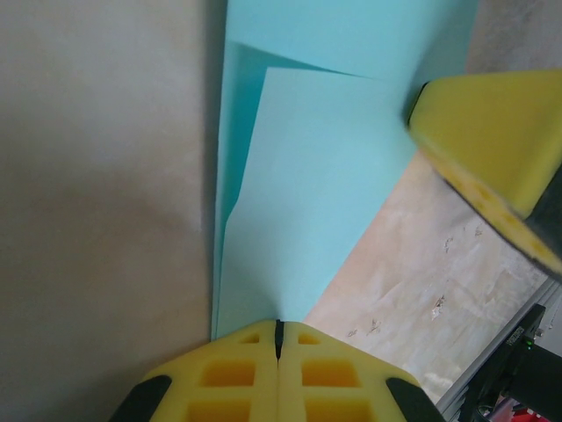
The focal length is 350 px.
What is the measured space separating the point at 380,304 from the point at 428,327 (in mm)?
65

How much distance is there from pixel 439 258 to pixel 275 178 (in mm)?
116

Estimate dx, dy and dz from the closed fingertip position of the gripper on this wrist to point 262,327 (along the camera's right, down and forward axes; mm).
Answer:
(-4, -6, -8)

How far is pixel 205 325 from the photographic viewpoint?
7.9cm

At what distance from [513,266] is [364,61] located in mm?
259

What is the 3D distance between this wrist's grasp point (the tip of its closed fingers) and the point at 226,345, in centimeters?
2.2

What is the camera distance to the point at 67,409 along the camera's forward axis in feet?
0.206

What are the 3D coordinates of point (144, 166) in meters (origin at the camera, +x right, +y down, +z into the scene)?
(-0.022, -0.008, 0.058)

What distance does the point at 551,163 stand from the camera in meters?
0.076

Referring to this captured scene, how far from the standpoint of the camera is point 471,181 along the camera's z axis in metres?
0.094

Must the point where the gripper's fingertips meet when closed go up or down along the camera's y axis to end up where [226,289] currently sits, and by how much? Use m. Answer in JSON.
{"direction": "up", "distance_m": 0.017}

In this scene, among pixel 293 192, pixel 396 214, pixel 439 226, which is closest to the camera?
pixel 293 192

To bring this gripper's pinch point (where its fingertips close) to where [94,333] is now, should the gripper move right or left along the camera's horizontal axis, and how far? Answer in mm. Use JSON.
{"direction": "left", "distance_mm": 33}

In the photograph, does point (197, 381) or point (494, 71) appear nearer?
point (197, 381)

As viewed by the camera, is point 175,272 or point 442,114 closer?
point 175,272

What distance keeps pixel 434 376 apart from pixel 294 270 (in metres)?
0.185

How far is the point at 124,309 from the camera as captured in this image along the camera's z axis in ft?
0.210

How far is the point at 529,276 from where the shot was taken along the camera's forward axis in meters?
0.331

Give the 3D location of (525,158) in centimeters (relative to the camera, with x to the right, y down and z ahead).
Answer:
(5.8, -1.3, 7.9)

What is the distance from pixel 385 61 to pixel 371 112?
0.013m

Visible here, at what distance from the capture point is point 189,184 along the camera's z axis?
6.5 cm

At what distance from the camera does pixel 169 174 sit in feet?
0.202

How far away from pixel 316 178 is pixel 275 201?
1.3 cm

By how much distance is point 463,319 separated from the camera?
0.725 ft

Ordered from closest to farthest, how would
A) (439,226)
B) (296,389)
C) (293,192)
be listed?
(296,389), (293,192), (439,226)

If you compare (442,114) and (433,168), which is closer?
(442,114)

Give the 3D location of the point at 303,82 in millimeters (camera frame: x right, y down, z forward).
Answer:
(6, -28, 73)
